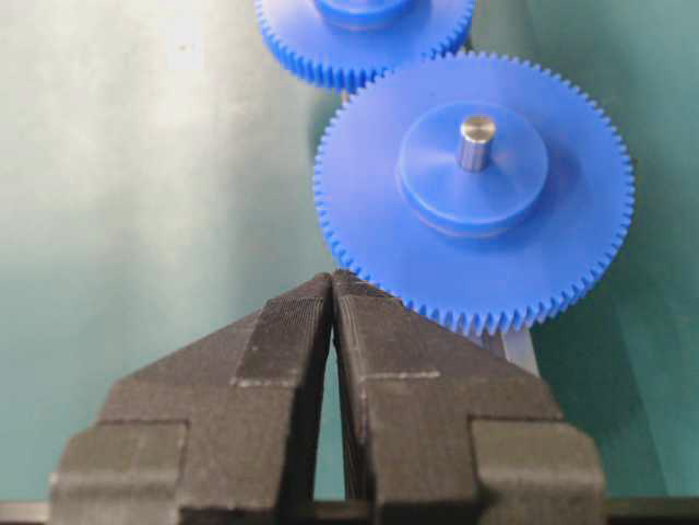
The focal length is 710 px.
Which is farther from the spot the photo was taken from, pixel (104, 59) or pixel (252, 237)?
(A) pixel (104, 59)
(B) pixel (252, 237)
Answer: (A) pixel (104, 59)
Distance of the larger gear at pixel (472, 196) from the lens?
(A) 9.8 inches
(B) 5.5 inches
(C) 3.1 inches
Answer: (A) 9.8 inches
how far away is pixel (497, 434) from the camera in this shot
(A) 3.1 inches
(B) 9.3 inches
(C) 6.5 inches
(D) 4.5 inches
Answer: (A) 3.1 inches
